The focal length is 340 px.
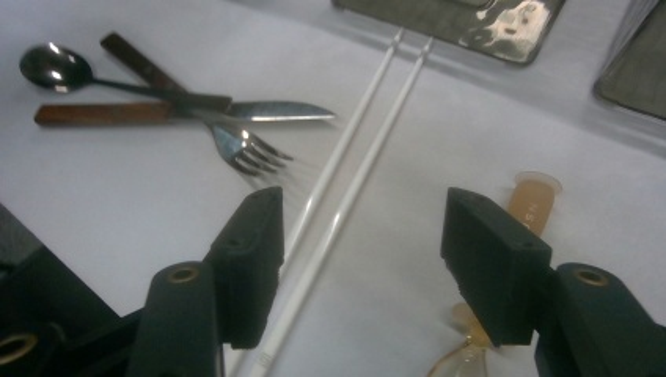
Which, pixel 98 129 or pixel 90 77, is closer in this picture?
pixel 98 129

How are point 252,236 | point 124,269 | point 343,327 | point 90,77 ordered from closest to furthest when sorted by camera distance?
point 252,236 < point 343,327 < point 124,269 < point 90,77

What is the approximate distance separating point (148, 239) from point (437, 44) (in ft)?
0.714

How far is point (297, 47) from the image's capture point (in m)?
0.244

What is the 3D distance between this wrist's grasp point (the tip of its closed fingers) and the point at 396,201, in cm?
7.4

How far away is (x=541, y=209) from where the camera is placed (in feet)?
0.503

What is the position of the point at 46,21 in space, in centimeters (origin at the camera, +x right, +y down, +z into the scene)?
(-24.5, -14.3, 29.0)

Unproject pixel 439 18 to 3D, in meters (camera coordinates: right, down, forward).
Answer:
(0.067, -0.108, 0.215)

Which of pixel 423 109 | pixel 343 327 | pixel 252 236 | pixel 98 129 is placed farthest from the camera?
pixel 98 129

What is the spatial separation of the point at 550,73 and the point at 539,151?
2.36 inches

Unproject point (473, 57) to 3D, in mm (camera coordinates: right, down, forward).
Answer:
(92, -86, 221)

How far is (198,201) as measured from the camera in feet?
0.639

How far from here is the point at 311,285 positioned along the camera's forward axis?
16.6 centimetres

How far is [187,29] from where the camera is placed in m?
0.267

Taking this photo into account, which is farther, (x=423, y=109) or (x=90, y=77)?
(x=90, y=77)

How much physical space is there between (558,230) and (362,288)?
0.328ft

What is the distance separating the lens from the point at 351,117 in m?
0.210

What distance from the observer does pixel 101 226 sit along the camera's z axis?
194mm

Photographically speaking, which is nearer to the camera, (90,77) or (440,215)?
(440,215)

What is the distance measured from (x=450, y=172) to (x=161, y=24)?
252 millimetres

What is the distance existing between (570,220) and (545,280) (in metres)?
0.122

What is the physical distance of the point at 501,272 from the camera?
0.240 feet

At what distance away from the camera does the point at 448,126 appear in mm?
200

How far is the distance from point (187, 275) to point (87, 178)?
0.627 ft

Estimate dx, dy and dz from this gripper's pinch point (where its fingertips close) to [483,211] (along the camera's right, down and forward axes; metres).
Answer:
(0.029, -0.001, -0.026)

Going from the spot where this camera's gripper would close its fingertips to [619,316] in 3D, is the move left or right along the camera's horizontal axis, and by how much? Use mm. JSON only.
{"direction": "right", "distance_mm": 39}

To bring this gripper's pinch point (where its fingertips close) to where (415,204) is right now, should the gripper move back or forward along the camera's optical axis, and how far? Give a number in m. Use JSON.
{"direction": "forward", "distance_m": 0.067}
